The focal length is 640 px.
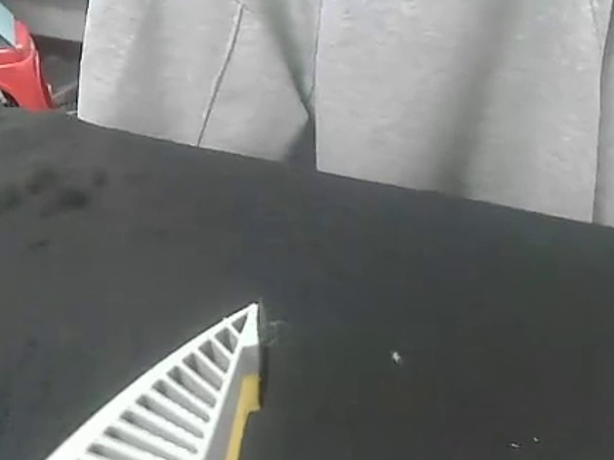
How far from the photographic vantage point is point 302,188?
584mm

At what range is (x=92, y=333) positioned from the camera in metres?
0.419

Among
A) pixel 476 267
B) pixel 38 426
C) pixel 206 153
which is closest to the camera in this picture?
pixel 38 426

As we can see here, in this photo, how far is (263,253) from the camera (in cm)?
49.5

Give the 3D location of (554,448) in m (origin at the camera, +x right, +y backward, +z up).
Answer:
(0.132, -0.339, -0.117)

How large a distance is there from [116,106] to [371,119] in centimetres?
26.2

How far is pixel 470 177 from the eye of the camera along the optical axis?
24.97 inches

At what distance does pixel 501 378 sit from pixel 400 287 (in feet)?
0.340

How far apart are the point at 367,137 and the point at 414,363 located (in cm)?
31.2

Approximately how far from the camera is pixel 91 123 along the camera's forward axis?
0.693 m

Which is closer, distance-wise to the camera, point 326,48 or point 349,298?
point 349,298

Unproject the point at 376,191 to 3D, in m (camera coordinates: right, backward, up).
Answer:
(0.063, -0.581, 0.035)

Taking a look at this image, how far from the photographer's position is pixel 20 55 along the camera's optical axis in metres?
1.420

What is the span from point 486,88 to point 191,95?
294 mm

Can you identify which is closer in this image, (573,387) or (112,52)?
(573,387)

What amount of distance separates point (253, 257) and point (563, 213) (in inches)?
13.01

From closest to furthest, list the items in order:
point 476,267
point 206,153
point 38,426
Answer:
point 38,426 → point 476,267 → point 206,153

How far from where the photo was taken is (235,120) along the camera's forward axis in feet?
2.182

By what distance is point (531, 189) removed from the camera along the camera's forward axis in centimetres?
62.9

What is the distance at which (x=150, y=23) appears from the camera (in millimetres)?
634

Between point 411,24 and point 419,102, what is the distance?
0.238ft

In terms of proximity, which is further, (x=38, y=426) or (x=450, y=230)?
(x=450, y=230)

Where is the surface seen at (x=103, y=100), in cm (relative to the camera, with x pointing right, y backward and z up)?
(-20.7, -66.9, 13.2)
